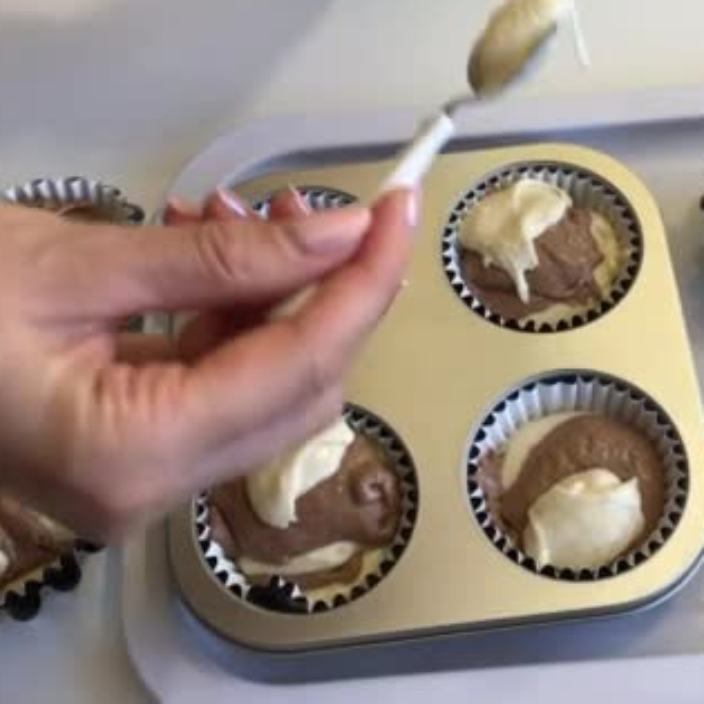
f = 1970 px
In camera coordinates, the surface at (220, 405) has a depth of 471 mm.
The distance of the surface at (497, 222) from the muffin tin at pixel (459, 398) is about 62 mm.
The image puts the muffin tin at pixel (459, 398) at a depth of 605 mm.
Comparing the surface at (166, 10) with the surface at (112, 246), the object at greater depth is the surface at (166, 10).
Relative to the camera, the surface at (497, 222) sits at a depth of 631 mm.
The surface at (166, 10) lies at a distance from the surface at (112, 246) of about 257 mm.
